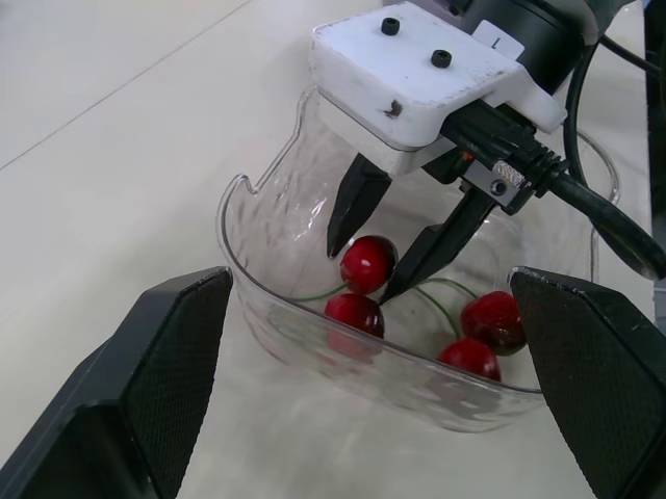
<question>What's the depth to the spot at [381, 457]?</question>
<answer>approximately 6.8 inches</answer>
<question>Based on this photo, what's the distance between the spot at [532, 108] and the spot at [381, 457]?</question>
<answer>approximately 5.8 inches</answer>
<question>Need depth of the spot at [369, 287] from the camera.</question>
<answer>approximately 8.0 inches</answer>
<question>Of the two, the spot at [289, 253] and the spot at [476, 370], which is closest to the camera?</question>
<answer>the spot at [476, 370]</answer>
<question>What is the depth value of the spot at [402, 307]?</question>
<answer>approximately 8.5 inches</answer>
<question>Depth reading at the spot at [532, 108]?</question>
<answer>approximately 5.2 inches</answer>
